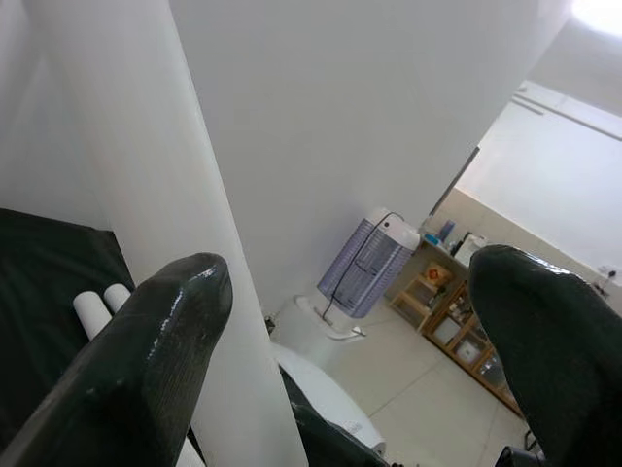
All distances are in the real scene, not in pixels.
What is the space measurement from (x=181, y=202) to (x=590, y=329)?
0.10 meters

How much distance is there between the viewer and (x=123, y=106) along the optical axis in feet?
0.39

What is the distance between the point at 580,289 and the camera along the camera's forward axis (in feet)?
0.23

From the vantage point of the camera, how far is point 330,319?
3.979ft

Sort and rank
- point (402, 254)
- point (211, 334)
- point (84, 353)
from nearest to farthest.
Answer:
1. point (84, 353)
2. point (211, 334)
3. point (402, 254)

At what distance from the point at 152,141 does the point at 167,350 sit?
0.250ft

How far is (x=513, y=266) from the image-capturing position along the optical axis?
0.274 feet

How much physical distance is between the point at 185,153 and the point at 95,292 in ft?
1.35

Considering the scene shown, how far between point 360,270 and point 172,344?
1.12 m

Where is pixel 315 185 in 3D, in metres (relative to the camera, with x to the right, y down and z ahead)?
(0.002, -0.106, 0.896)

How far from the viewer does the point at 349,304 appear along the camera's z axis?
3.899 feet

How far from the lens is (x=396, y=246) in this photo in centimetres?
110.9

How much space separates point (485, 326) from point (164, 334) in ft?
0.23

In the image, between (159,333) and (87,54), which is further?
(87,54)

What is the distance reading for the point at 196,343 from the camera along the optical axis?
2.95 inches

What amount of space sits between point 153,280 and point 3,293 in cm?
41.3

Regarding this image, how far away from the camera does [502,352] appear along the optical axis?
0.09 meters

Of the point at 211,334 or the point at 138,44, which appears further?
the point at 138,44

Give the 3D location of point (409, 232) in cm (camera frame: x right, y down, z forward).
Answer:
(26.9, 0.0, 111.6)

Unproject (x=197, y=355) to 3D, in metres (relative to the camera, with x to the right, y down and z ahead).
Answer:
(-0.023, 0.024, 0.076)

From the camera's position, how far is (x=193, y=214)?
4.74 inches

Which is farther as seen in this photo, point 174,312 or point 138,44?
point 138,44

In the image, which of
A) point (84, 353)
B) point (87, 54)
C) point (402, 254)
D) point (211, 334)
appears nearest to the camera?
point (84, 353)
